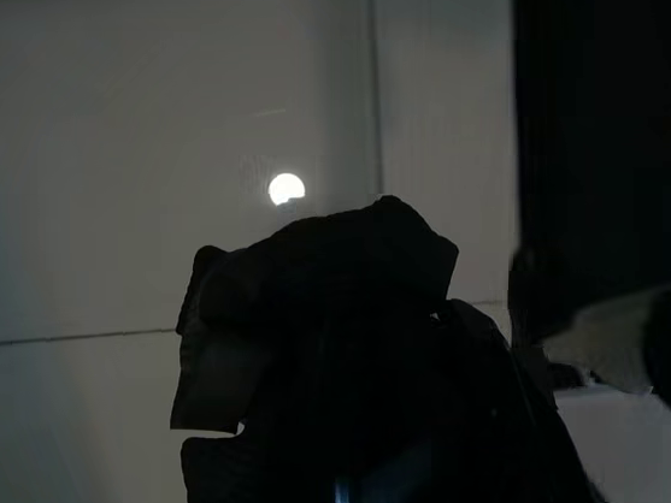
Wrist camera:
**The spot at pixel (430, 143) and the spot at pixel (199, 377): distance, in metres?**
Estimated: 0.580 m.

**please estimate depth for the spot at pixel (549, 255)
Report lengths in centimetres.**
About 65.2 cm from the camera.

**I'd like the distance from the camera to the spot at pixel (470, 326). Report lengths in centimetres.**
The depth is 9.0 cm.

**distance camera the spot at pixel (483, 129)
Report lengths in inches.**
About 25.1 in from the camera.

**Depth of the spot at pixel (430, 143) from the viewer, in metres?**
About 0.632 m from the camera.

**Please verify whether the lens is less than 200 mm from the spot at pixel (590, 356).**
no

